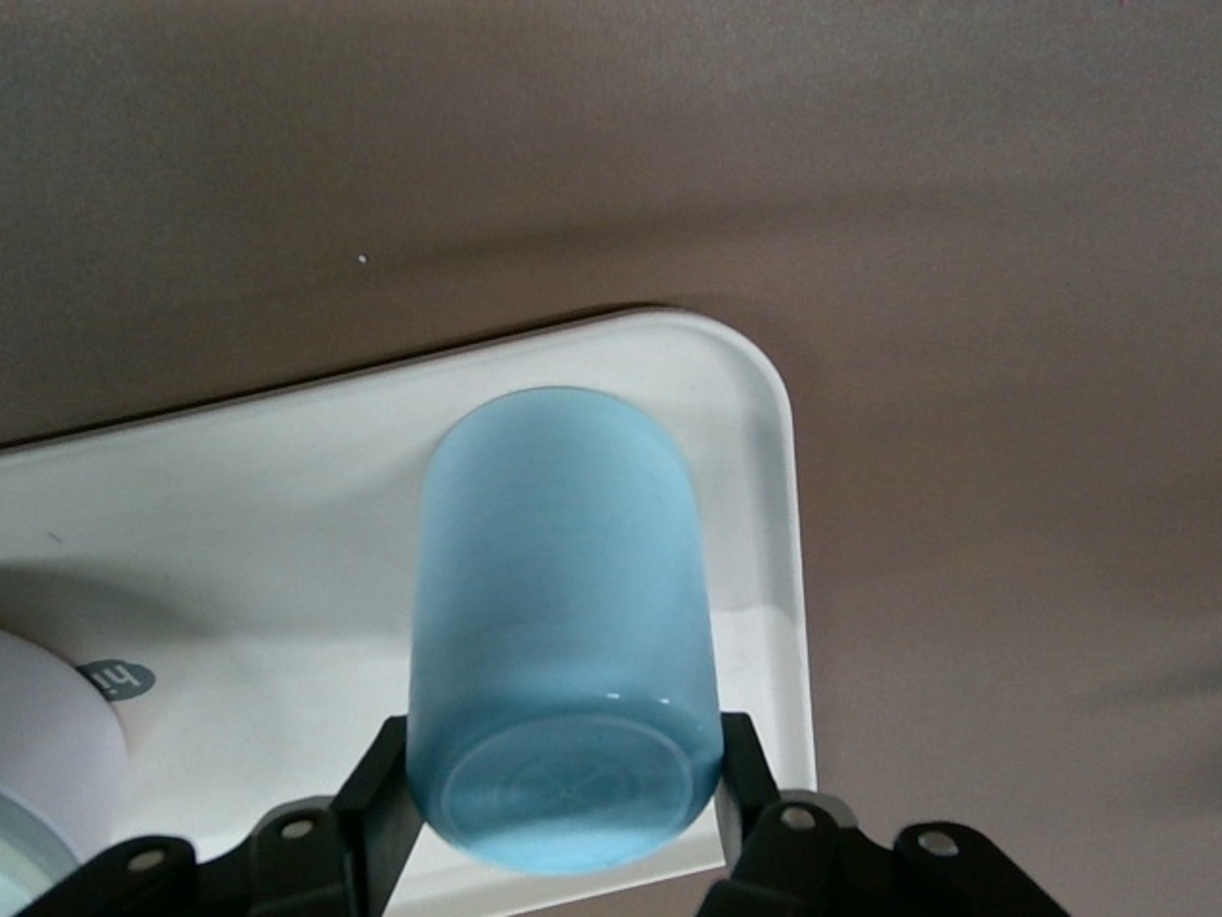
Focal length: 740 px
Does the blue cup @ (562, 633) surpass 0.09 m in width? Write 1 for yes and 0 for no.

0

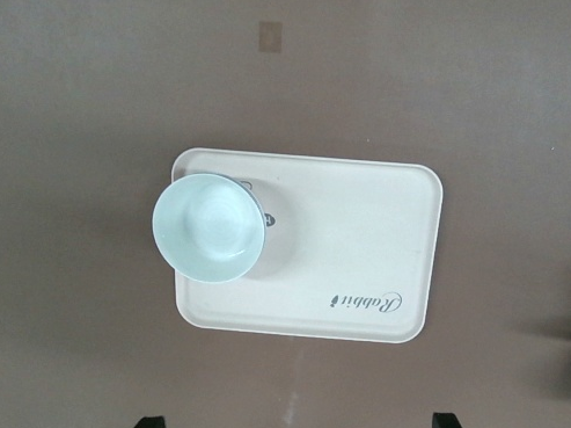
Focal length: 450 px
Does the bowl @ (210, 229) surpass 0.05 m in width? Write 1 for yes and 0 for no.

1

